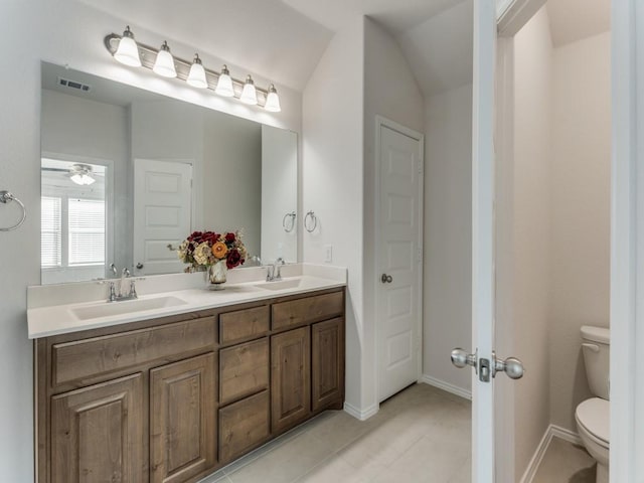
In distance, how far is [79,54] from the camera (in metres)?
1.63

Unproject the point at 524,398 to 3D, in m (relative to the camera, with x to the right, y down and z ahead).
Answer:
(1.00, 0.77, 1.54)

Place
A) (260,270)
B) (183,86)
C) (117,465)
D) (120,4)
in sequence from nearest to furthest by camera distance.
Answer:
(117,465) < (120,4) < (183,86) < (260,270)

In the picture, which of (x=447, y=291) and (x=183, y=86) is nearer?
(x=183, y=86)

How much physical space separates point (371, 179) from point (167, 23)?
1.60m

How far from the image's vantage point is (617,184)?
0.66 meters

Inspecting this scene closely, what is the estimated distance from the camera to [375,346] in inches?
93.4

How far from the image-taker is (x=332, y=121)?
244 cm

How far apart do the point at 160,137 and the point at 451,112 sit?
7.40 ft

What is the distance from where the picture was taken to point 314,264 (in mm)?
2602

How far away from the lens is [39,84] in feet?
5.00

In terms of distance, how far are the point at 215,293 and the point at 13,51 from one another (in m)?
1.50

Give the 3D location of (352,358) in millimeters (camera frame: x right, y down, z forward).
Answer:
(227, 868, 2328)

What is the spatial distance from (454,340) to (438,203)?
117 centimetres

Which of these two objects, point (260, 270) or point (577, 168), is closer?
point (577, 168)

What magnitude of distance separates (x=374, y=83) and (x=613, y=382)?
7.21 feet

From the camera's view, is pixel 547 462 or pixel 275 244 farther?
pixel 275 244

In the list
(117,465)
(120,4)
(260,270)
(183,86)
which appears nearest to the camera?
(117,465)

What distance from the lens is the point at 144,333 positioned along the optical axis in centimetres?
140

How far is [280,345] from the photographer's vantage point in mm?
1945

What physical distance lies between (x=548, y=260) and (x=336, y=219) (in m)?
1.39

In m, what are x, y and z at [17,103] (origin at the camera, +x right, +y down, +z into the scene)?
(-1.42, -0.64, 1.46)

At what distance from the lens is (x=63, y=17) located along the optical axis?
1.57 m
